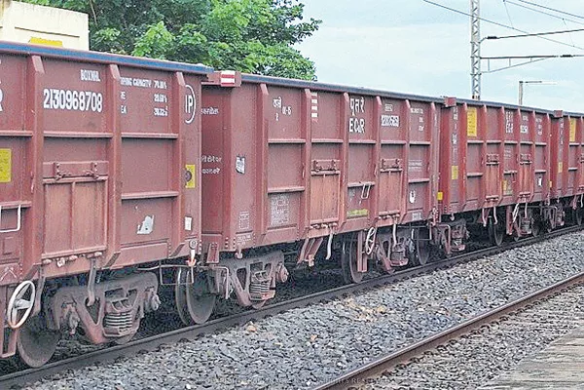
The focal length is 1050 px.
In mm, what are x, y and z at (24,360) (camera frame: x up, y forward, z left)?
(-1475, 9430, 2389)

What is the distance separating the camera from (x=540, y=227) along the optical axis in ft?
84.0

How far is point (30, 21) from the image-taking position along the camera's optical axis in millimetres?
10172

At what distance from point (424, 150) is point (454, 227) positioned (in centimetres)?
252

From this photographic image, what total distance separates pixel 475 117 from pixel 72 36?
1101 cm

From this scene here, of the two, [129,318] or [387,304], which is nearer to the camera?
[129,318]

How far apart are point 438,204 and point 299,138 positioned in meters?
5.77

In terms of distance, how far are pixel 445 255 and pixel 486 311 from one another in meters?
6.19

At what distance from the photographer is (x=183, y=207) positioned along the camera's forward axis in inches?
431

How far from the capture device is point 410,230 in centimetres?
1773

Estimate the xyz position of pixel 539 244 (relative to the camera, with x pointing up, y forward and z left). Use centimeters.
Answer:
(-106, 2269, -533)

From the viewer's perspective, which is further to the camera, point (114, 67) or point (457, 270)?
point (457, 270)

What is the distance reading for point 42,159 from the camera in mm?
8680

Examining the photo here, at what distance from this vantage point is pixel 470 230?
2428cm

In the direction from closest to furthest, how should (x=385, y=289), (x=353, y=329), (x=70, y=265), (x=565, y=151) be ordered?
(x=70, y=265), (x=353, y=329), (x=385, y=289), (x=565, y=151)

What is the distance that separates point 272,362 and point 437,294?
5362 mm

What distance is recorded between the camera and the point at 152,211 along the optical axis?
34.6 ft

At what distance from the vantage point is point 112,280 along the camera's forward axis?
1059 centimetres

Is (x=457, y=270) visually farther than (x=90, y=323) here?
Yes

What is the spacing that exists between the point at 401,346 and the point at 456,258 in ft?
27.0

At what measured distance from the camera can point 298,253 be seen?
14203mm

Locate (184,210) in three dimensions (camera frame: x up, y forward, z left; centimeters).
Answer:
(-16, 1099, 112)

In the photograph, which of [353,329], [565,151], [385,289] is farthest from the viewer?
[565,151]
